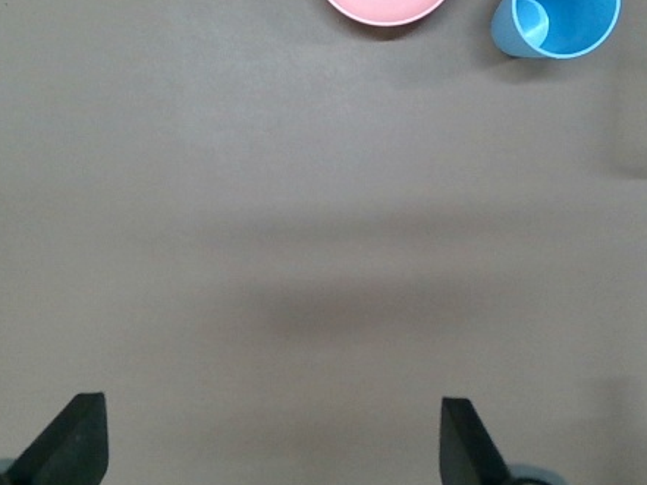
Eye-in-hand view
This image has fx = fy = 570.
Measured from the camera, the spot at <44, 138> is 54.9 centimeters away.
The camera sees the spot at <154, 160> at a depth of 55.3 centimeters.
The spot at <630, 148> sits 55.0 centimeters from the camera.
From the lens, the spot at <578, 415> is about 60.5 centimeters away.
The spot at <370, 481> is at a depth of 62.1 centimeters.
The spot at <75, 383> sits 60.0 centimeters from the camera.
